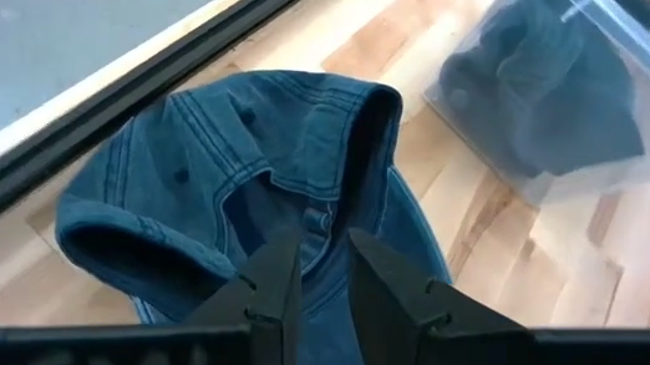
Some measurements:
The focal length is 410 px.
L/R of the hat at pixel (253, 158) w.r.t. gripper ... left
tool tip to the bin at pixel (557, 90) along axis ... 0.156 metres
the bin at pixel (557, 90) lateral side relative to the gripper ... right
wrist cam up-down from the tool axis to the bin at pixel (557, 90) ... up: 0.019 metres
